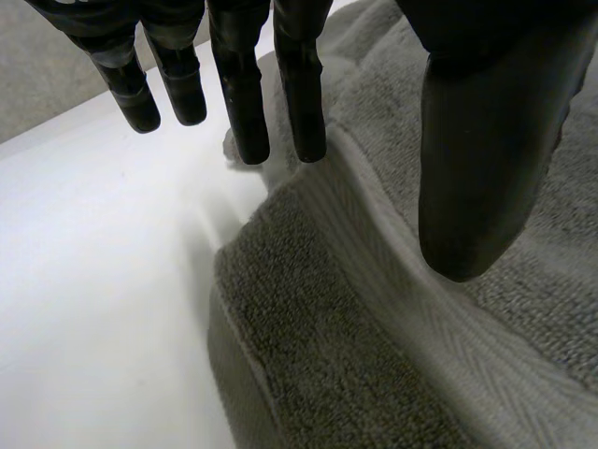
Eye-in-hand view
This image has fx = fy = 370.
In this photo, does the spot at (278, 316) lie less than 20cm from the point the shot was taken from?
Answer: yes
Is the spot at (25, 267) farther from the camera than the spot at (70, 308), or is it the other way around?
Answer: Probably the spot at (25, 267).
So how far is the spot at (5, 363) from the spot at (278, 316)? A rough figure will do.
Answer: I'd say 17cm.
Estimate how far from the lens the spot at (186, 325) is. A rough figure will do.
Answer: About 19cm.
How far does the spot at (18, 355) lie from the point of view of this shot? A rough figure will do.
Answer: Close to 21cm.
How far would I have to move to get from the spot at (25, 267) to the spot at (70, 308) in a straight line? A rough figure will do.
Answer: roughly 9cm
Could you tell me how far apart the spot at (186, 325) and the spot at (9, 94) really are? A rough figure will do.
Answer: roughly 61cm
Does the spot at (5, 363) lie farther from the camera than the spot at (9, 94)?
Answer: no
